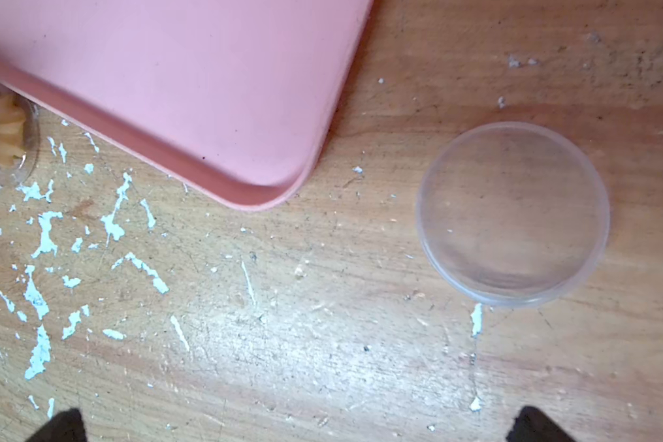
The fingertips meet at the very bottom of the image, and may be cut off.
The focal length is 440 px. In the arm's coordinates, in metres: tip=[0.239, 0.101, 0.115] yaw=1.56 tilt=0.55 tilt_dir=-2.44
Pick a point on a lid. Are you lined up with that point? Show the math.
Lid: pixel (515, 196)
Going straight down, the gripper lands at: (390, 296)
Gap right in the image: about 0.048 m
Gap up in the image: about 0.043 m
Image right, in the arm's axes = (cos(yaw), sin(yaw)) = (cos(1.56), sin(1.56)) = (0.011, 1.000)
Image up, in the arm's axes = (-sin(yaw), cos(yaw)) = (-1.000, 0.011)
Move = gap right * image right + gap up * image up = 0.048 * (0.011, 1.000) + 0.043 * (-1.000, 0.011) = (-0.042, 0.048) m
Goal = tip + move = (0.239, 0.101) + (-0.042, 0.048) = (0.197, 0.149) m
Length of the move = sqrt((-0.042)^2 + 0.048^2) = 0.064 m
Lined up (within 0.02 m)? 0.064 >= 0.02, so no
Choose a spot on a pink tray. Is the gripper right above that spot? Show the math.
Pink tray: pixel (179, 36)
Going straight down, the gripper lands at: (390, 296)
Gap right in the image: about -0.105 m
Gap up in the image: about 0.112 m
Image right, in the arm's axes = (cos(yaw), sin(yaw)) = (cos(1.56), sin(1.56)) = (0.011, 1.000)
Image up, in the arm's axes = (-sin(yaw), cos(yaw)) = (-1.000, 0.011)
Move = gap right * image right + gap up * image up = -0.105 * (0.011, 1.000) + 0.112 * (-1.000, 0.011) = (-0.113, -0.104) m
Goal = tip + move = (0.239, 0.101) + (-0.113, -0.104) = (0.126, -0.003) m
Length of the move = sqrt((-0.113)^2 + (-0.104)^2) = 0.154 m
Lined up (within 0.02 m)? 0.154 >= 0.02, so no
